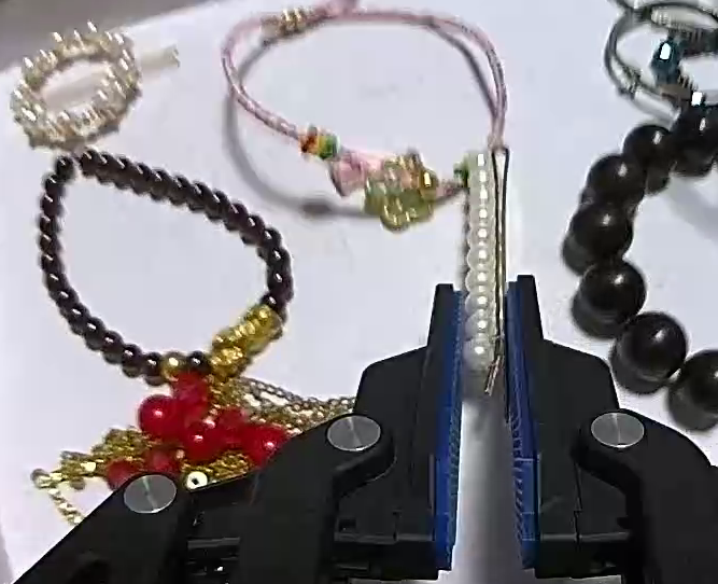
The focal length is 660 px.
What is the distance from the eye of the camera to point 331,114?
17.0 cm

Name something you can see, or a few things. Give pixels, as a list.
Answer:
- white pearl strand [482,248]
- dark red bead bracelet [143,248]
- pink cord bracelet [369,97]
- pearl ring bracelet [73,86]

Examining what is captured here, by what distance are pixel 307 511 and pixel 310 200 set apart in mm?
96

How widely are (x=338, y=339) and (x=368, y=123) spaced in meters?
0.060

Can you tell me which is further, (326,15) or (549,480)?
(326,15)

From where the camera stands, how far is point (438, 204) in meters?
0.157

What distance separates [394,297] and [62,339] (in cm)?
7.7

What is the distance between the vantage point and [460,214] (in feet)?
0.510

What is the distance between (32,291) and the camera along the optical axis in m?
0.148

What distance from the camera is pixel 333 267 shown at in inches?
5.92

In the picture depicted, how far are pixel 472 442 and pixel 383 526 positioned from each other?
59mm

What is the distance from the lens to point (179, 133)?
168 millimetres

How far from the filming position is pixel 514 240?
0.497ft

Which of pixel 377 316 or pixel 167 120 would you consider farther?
pixel 167 120

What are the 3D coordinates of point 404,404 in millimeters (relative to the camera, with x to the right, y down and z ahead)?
(6, 16, 94)

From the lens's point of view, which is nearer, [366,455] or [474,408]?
[366,455]

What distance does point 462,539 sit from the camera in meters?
0.123

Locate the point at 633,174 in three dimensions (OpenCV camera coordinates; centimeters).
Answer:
(6.5, -2.7, 14.5)
